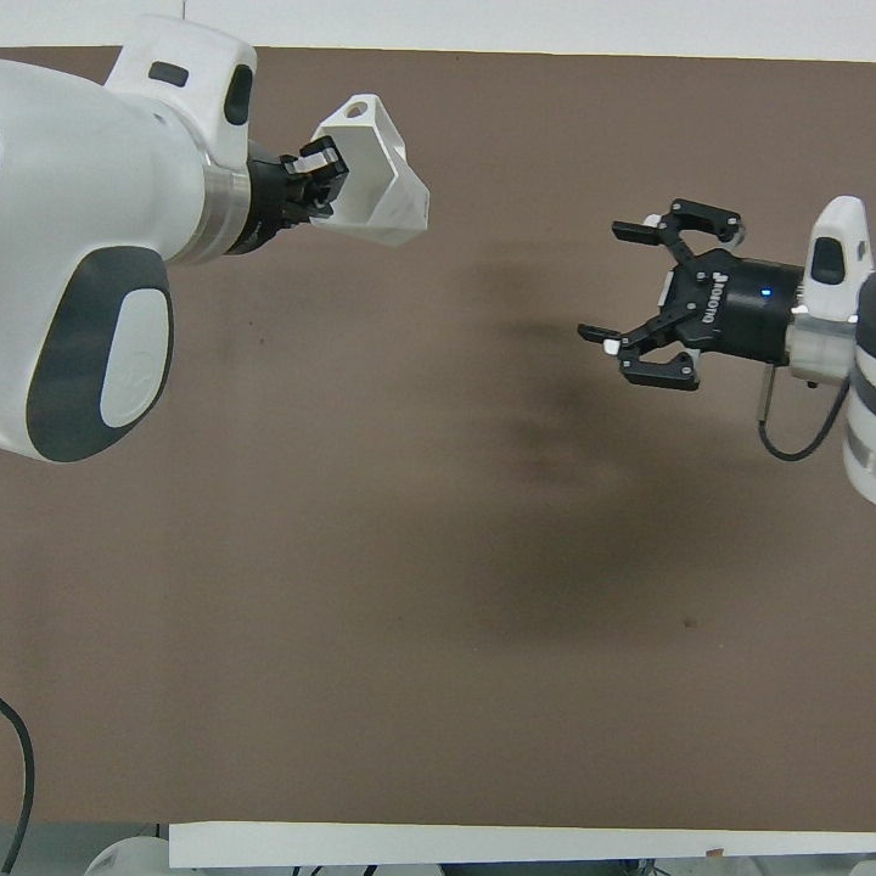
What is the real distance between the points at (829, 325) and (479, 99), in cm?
49.6
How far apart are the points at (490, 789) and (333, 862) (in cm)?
16.8
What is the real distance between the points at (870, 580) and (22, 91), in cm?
79.7
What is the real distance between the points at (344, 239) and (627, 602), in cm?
47.8
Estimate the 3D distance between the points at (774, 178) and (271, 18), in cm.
56.3
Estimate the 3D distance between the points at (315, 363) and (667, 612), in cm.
44.2
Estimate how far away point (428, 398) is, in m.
0.85
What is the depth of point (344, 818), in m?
0.82
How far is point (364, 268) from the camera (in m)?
0.87
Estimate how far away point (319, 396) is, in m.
0.85
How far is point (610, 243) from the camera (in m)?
0.87
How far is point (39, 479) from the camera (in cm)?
84.3
